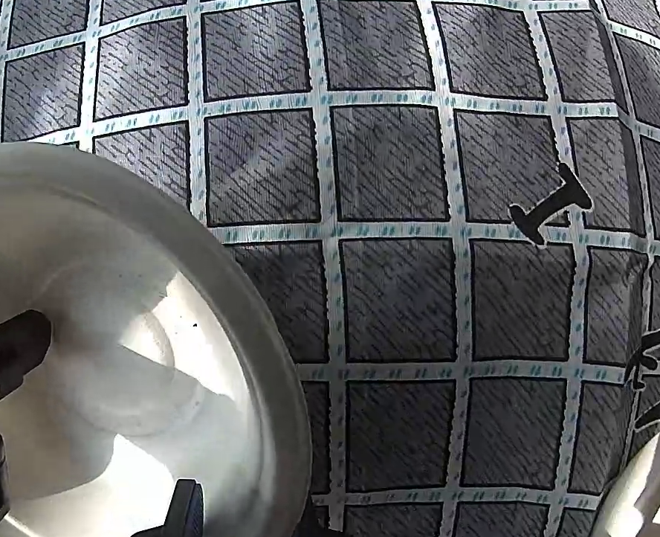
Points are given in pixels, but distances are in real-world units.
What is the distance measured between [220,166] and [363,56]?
5.5 cm

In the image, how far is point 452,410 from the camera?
0.418 ft

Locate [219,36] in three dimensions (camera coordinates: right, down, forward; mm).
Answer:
(-30, -76, 131)

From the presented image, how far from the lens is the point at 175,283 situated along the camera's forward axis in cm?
11.9

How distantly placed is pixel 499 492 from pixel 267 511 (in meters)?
0.078

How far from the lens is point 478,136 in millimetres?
129

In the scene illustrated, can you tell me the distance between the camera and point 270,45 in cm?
13.1

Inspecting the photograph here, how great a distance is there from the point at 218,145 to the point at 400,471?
0.363ft

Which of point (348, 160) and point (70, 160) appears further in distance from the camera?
point (348, 160)

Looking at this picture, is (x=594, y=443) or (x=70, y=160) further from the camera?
(x=594, y=443)

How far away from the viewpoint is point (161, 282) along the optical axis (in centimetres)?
12.0

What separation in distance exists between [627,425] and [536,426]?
0.038 metres

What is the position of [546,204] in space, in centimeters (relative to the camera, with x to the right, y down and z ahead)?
(6.6, -2.2, 12.8)

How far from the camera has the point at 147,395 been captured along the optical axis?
0.122m

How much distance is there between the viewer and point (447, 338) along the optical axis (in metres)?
0.128

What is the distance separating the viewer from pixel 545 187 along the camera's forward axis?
0.418 ft
